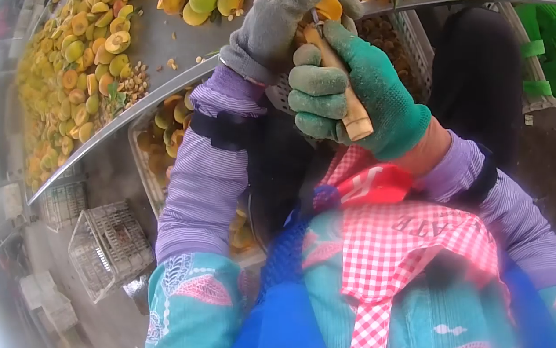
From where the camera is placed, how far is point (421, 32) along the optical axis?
41.0cm

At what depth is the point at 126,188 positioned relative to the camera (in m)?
1.256

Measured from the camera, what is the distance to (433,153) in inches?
8.24

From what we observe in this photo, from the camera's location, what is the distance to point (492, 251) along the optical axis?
0.480ft

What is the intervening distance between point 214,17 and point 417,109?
411mm

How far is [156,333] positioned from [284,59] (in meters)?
0.270

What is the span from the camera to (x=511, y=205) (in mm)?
189

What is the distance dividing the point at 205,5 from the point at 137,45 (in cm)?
24.9

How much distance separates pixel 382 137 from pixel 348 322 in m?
0.148

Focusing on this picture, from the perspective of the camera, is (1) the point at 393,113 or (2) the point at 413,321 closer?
(2) the point at 413,321

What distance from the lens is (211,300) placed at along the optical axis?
20.9 centimetres

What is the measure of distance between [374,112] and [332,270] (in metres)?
0.132

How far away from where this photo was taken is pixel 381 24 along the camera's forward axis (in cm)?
66.2

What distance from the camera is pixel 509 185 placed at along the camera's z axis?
7.69 inches

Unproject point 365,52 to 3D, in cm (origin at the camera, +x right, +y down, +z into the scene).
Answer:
(6.5, -9.7, 18.9)

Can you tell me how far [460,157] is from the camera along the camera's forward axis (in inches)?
7.88

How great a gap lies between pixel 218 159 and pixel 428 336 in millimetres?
247

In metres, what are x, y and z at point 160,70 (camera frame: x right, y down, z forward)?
(-0.257, -0.221, 0.509)

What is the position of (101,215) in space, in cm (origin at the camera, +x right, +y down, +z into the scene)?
(-86.7, 17.6, 108.8)
